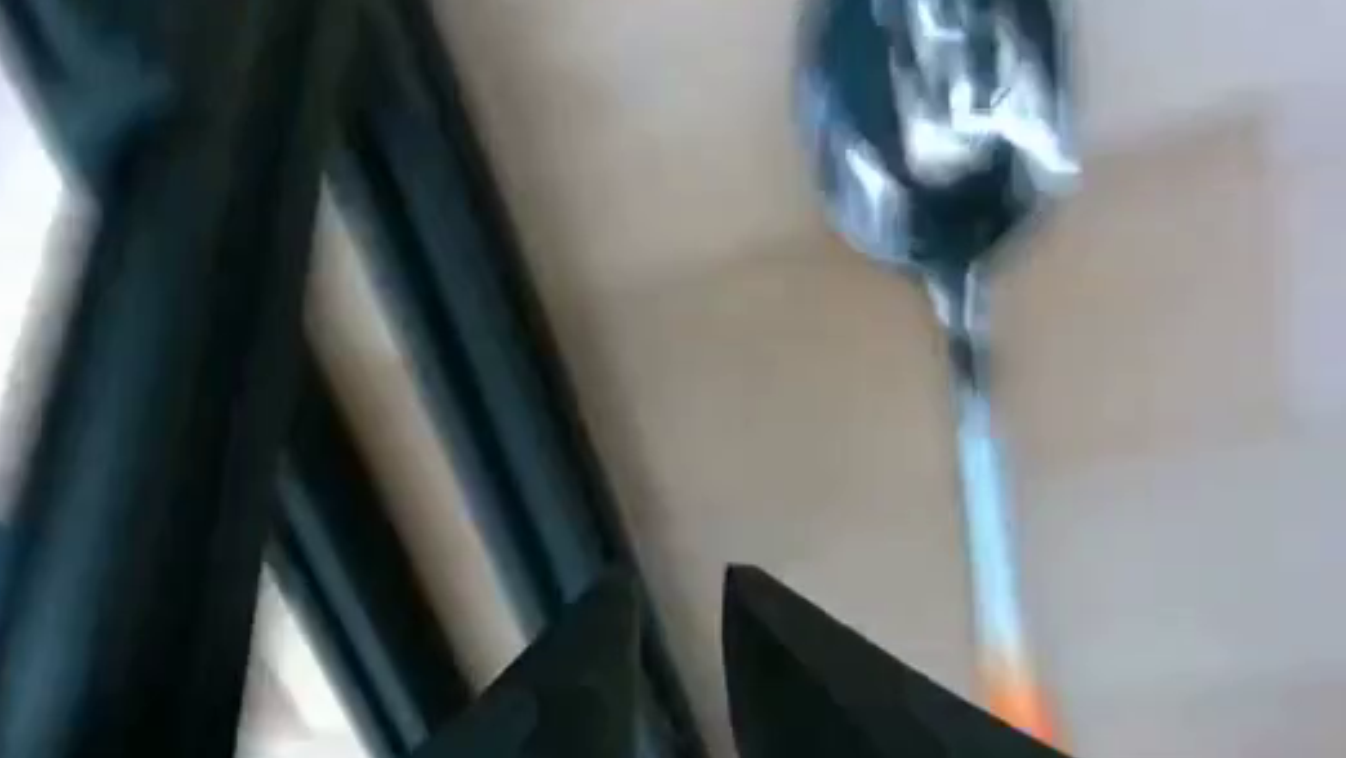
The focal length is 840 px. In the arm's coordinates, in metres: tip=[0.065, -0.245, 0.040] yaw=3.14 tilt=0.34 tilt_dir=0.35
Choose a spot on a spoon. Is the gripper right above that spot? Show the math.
Spoon: pixel (929, 76)
Going straight down, the gripper lands at: (741, 410)
Error right in the picture ≈ 0.025 m
Error up in the picture ≈ 0.061 m
Picture right, in the arm's axes = (cos(yaw), sin(yaw)) = (cos(3.14), sin(3.14)) = (-1.000, 0.002)
Picture up, in the arm's axes = (-sin(yaw), cos(yaw)) = (-0.002, -1.000)
Move = error right × picture right + error up × picture up = 0.025 × (-1.000, 0.002) + 0.061 × (-0.002, -1.000) = (-0.025, -0.061) m
New position = tip + move = (0.065, -0.245) + (-0.025, -0.061) = (0.040, -0.306) m
Distance to move = √((-0.025)² + (-0.061)²) = 0.066 m
Lined up (within 0.02 m)? 0.066 ≥ 0.02, so no
